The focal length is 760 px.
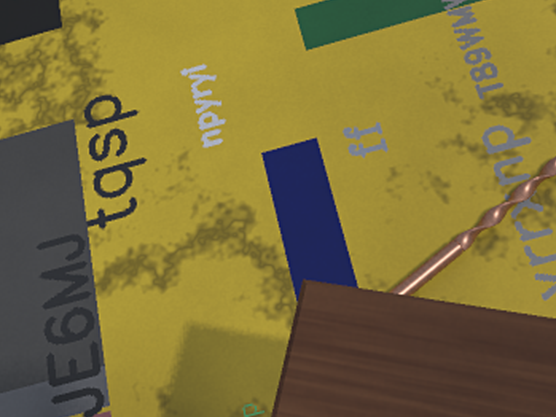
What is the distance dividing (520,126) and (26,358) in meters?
0.12

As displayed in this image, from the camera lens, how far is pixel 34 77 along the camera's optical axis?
0.663 ft

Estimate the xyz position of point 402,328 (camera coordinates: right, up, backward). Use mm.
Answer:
(17, -16, -102)

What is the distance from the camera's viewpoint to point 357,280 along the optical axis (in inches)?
6.36

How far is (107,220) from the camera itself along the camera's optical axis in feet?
0.59

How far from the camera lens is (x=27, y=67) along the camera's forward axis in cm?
20.4

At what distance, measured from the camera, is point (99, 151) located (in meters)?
0.19

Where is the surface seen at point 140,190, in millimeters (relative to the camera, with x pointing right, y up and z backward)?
(-32, 4, -181)

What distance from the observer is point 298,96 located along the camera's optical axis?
0.18 meters

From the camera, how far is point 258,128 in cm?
18.3

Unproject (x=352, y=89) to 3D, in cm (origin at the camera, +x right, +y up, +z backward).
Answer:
(1.8, 2.8, -18.3)

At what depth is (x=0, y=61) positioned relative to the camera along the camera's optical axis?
207 mm

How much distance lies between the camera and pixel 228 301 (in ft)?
0.54
